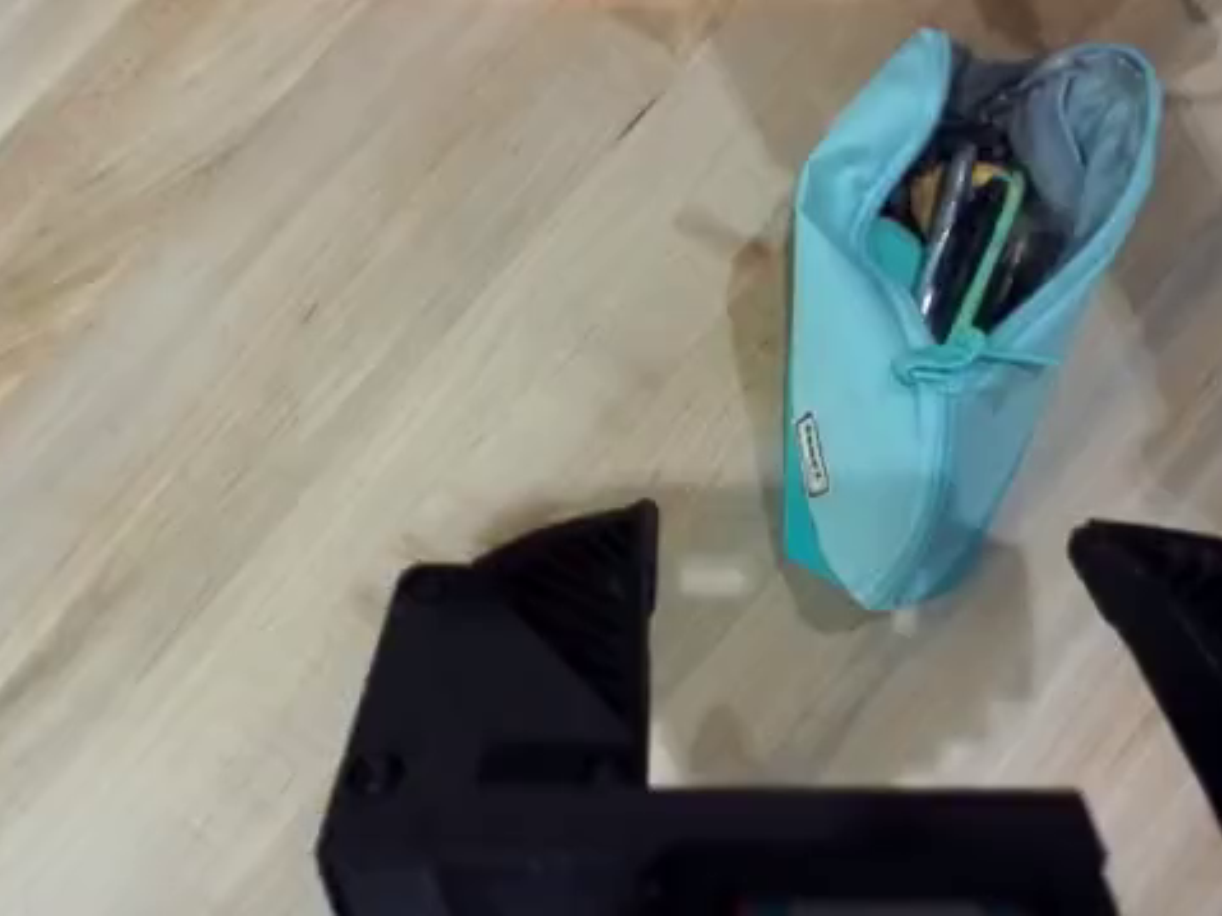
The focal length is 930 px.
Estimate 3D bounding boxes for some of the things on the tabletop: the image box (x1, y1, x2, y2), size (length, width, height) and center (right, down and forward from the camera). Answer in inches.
1. light blue pencil case: [783, 31, 1163, 610], [9.3, 4.5, 3.5], [4.8, -2.5, 14.4] in

